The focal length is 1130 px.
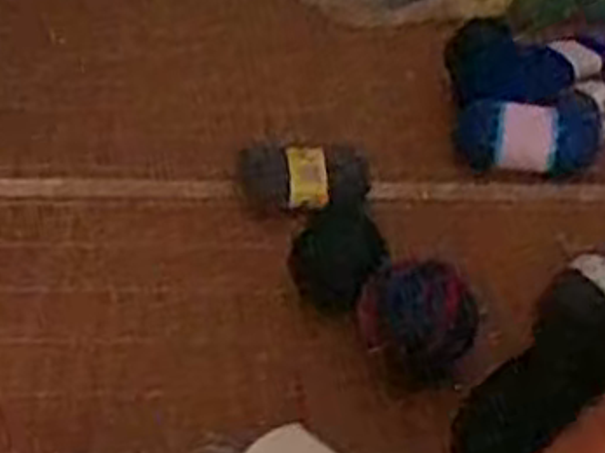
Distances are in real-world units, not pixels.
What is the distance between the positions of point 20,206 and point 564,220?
1.447 ft

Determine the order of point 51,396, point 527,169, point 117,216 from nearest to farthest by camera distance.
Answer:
1. point 51,396
2. point 117,216
3. point 527,169

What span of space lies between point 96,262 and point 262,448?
0.321 m

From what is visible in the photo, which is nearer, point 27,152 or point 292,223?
point 292,223

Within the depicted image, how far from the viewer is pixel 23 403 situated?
73.5cm

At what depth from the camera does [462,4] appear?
1293 millimetres

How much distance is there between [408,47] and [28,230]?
544 millimetres

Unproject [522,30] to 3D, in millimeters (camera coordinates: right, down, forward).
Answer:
(226, -204, 1206)

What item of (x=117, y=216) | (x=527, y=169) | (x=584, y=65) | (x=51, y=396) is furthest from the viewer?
(x=584, y=65)

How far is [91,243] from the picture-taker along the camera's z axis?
0.892m

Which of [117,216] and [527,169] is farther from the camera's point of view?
[527,169]

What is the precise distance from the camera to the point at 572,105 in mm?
1037

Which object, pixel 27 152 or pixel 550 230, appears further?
pixel 27 152

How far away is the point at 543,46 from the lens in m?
1.221

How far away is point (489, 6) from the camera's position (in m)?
1.302

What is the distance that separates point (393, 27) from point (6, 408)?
0.692m

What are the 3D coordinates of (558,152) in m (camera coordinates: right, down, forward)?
(0.222, -0.065, 1.017)

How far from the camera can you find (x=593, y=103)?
105.7 centimetres

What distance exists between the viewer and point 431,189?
979mm

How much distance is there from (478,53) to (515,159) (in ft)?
0.704

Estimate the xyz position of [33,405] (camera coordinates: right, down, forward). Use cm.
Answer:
(-17.8, 11.9, 73.6)

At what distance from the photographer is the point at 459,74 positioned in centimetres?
117.0

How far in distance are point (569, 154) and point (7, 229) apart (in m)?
0.491
